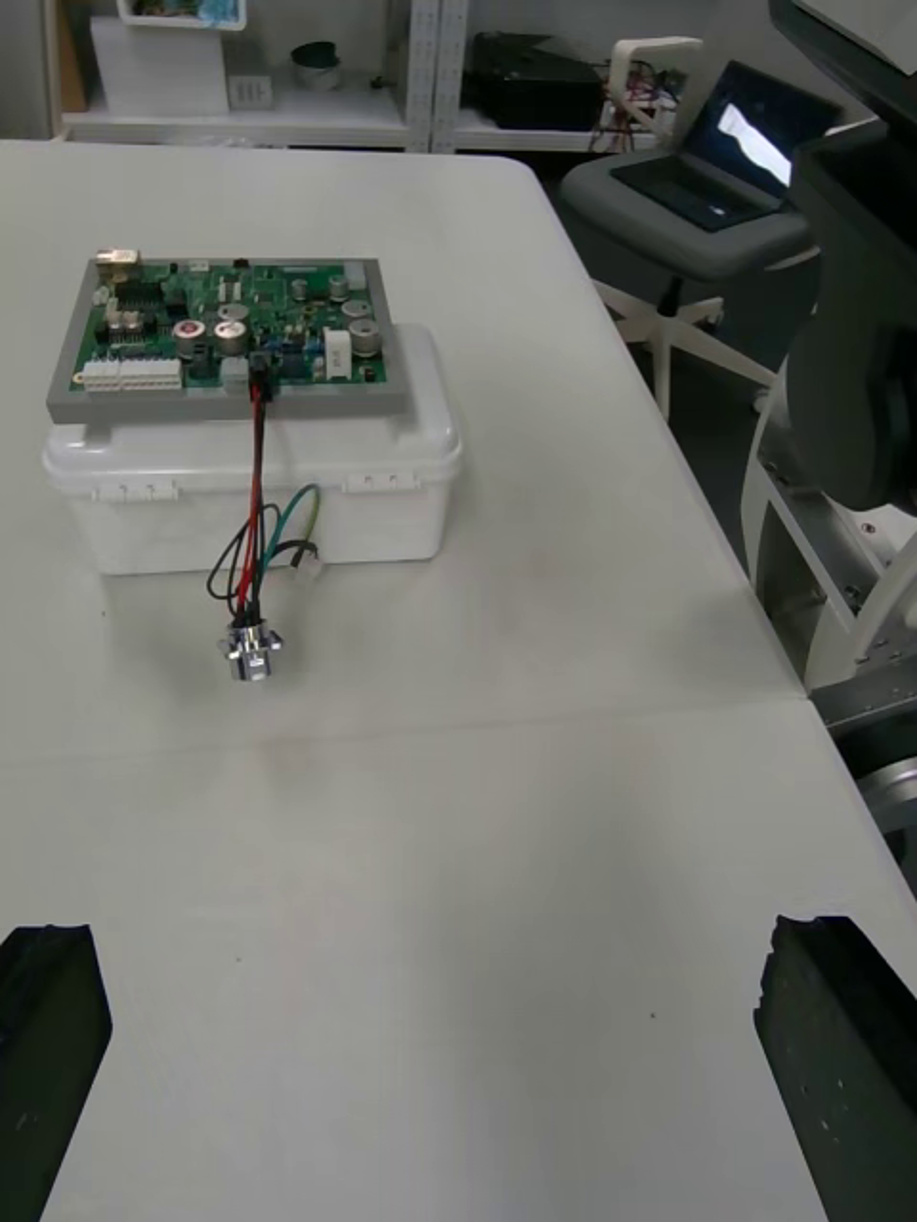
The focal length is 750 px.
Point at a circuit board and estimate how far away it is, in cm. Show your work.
Position in the image: (132, 337)
Endpoints: (67, 337), (394, 337)
Apparent span = 394 - 67 = 327 px
Physical span: about 19.3 cm
Distance = focal length * physical span / apparent span = 750 * 19.3 / 327 = 44.3 cm
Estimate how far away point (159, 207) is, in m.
0.873
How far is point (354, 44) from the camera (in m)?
2.904
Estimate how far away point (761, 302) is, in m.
2.397
